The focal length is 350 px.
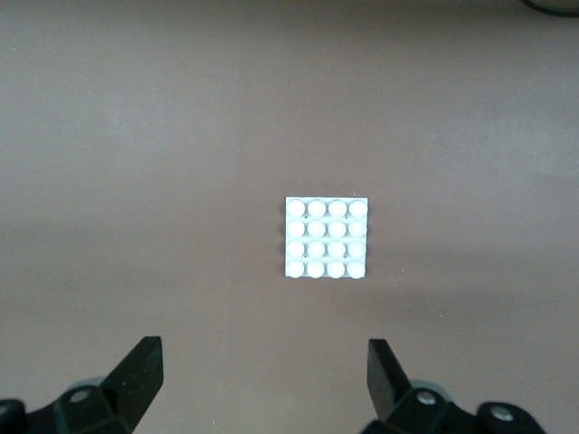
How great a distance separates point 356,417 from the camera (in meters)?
0.59

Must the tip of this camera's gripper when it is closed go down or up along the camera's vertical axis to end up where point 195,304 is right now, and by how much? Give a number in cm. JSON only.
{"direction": "down", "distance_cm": 8.2}

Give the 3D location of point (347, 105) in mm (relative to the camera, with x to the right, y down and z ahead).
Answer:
(85, -172, 532)

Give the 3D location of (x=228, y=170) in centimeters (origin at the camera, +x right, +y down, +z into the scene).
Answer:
(-9.9, -7.5, 54.9)

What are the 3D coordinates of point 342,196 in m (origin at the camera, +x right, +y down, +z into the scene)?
(0.079, -0.034, 0.550)

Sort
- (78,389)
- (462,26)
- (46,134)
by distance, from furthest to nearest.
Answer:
(46,134), (462,26), (78,389)

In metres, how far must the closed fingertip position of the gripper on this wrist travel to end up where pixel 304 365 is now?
0.46

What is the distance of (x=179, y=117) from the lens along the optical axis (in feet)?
1.77

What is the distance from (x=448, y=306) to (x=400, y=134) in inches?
11.38

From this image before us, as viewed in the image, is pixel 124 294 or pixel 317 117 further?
pixel 124 294

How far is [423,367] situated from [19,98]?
0.78 metres

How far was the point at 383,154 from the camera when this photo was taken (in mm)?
540

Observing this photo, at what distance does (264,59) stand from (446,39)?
10.75 inches

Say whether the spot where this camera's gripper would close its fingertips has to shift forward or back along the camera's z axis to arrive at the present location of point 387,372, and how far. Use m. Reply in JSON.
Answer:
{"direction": "back", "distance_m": 0.040}

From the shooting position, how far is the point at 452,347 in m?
0.57

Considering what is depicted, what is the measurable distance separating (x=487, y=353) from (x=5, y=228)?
81.9 cm

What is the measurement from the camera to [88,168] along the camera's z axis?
55.4 cm

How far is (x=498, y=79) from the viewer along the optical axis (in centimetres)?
52.2

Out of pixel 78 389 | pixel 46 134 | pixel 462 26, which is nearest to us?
pixel 78 389

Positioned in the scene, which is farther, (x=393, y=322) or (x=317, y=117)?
(x=393, y=322)

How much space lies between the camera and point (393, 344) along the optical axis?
1.894 feet

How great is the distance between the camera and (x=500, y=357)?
0.57 m

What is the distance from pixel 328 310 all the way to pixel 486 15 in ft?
1.67

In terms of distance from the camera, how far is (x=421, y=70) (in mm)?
523

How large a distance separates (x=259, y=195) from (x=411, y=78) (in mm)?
292

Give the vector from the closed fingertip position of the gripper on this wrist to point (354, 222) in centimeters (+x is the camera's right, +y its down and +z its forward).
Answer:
(10.7, -5.3, 37.7)
